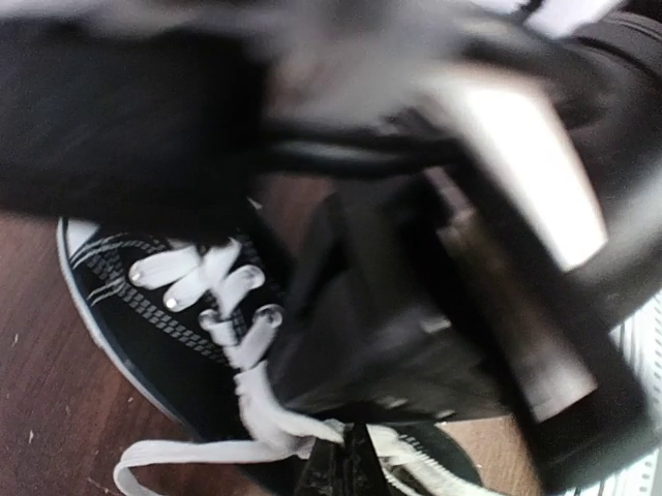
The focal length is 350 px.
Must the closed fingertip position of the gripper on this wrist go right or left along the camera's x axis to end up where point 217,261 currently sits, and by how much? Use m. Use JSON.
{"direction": "left", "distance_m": 0.042}

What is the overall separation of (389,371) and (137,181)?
0.138 ft

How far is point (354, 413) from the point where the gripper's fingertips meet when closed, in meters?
0.018

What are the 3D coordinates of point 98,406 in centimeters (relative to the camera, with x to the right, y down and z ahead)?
(-10.8, 6.6, 12.1)

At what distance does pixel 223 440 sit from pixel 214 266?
6.4 centimetres

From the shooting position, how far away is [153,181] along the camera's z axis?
2.8 centimetres

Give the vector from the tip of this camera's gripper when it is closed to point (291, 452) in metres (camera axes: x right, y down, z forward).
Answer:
(-0.016, 0.006, 0.001)

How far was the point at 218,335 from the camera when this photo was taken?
0.117 metres

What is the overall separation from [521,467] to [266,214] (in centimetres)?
20.5

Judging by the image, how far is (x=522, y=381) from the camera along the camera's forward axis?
0.038 meters

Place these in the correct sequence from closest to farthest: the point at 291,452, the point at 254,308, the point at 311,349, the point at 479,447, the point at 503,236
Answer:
the point at 503,236
the point at 311,349
the point at 291,452
the point at 254,308
the point at 479,447

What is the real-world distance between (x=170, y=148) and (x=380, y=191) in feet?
0.149

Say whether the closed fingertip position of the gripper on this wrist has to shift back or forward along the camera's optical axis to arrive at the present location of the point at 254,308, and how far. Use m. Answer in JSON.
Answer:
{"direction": "forward", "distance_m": 0.022}

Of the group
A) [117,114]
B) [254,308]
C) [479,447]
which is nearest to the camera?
[117,114]

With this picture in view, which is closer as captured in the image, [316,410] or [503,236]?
[503,236]

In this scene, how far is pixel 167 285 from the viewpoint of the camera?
0.388 feet

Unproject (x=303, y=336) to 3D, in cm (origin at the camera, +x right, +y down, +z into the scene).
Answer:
(-0.8, 1.7, 7.2)

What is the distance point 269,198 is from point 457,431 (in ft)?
0.518

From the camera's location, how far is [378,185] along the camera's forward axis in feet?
0.222

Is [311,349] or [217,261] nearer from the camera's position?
[311,349]

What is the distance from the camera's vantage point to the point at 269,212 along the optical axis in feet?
0.581

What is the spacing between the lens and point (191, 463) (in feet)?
0.407

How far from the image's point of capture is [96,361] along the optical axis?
0.420 ft

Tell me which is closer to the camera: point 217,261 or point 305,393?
point 305,393

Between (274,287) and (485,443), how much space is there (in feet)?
0.467

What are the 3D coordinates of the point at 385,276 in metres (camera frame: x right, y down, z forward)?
(0.007, 0.003, 0.054)

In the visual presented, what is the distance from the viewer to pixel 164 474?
11.9 centimetres
